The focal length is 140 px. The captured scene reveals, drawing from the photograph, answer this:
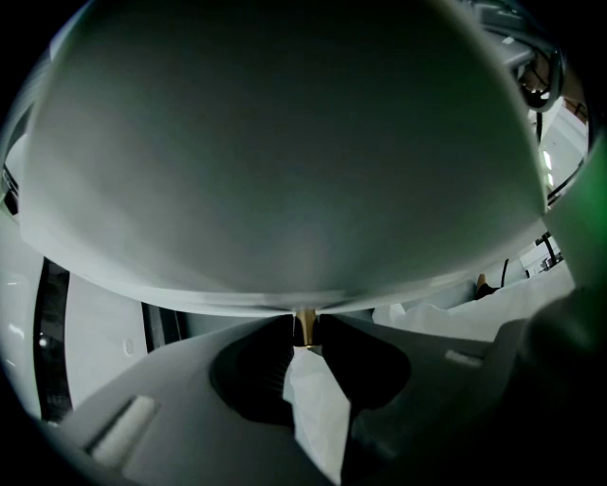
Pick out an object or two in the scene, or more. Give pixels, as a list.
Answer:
- small gold knob (304, 323)

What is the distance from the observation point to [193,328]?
0.532 meters

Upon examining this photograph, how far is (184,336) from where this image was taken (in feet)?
1.635
